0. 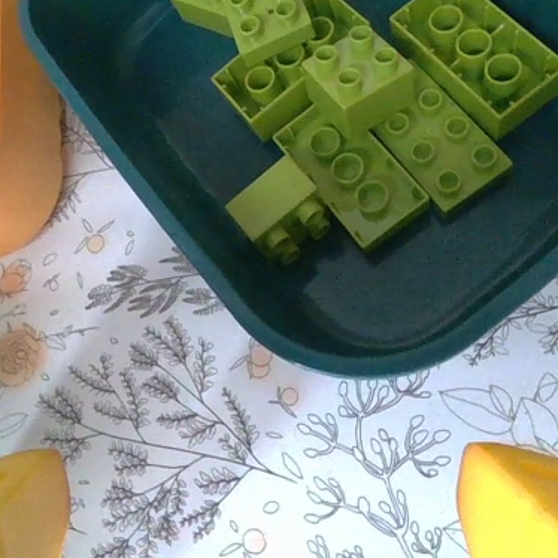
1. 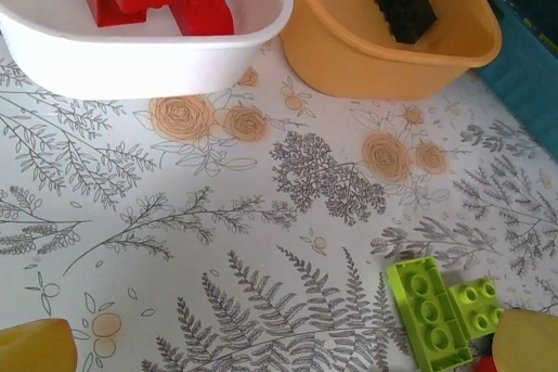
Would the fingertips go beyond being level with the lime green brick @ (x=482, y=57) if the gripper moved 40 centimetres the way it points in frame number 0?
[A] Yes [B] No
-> A
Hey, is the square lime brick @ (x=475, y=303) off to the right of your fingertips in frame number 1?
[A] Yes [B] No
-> A
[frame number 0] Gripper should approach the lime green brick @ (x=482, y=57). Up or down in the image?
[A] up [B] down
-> A
